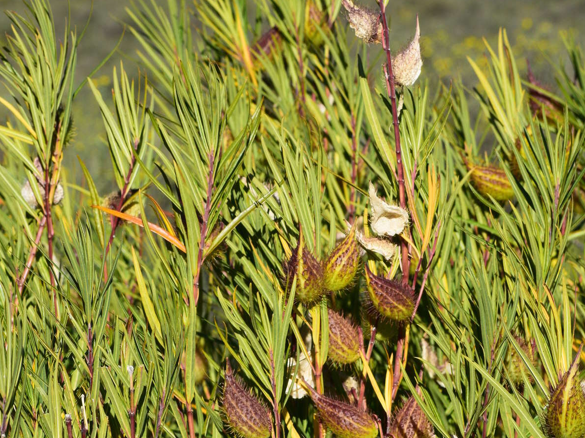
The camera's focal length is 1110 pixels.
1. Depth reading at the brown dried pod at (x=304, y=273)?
0.702 m
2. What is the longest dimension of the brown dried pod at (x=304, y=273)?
0.052 m
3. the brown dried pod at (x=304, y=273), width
0.023 m
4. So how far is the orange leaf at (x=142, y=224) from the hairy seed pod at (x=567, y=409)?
0.318 m
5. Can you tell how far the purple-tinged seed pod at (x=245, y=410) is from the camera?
0.690 m
